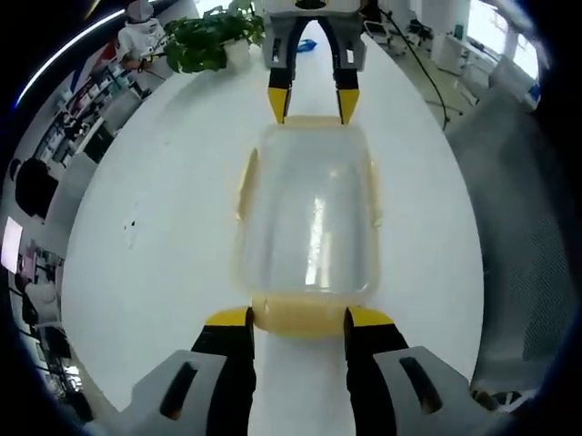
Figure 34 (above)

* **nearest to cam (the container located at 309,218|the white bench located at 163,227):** The container
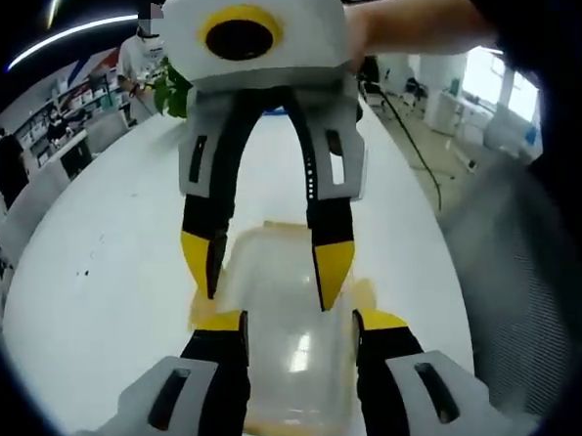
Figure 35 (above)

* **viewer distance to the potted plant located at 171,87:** 431 mm
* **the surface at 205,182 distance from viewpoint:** 111 mm
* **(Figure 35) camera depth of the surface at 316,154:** 103 mm
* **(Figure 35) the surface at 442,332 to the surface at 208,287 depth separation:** 32 mm
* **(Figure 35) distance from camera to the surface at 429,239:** 264 mm
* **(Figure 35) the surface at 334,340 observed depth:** 182 mm
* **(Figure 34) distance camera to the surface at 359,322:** 86 mm
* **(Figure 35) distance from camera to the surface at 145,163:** 471 mm
